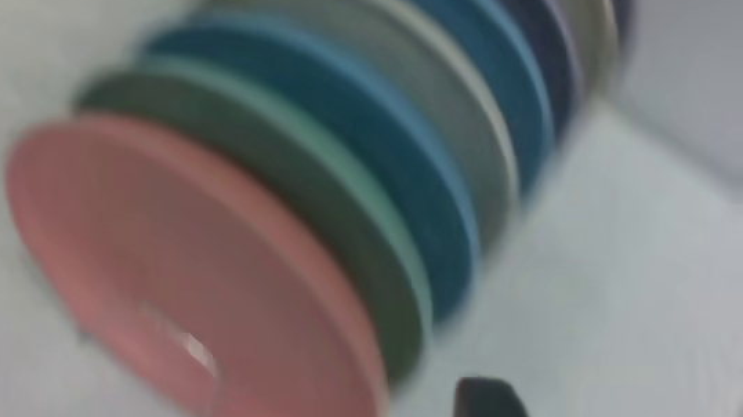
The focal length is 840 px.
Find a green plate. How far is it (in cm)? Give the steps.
Pixel: (185, 94)
Opposite edges: (138, 65), (431, 319)
Apparent size = sqrt((431 - 138)^2 + (319 - 65)^2) = 388 px
Actual size ≈ 15.3 cm
Depth = focal length * actual size / apparent size = 840 * 15.3 / 388 = 33.1 cm
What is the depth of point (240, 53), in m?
0.318
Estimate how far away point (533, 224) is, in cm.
54.9
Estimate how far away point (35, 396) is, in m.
0.429
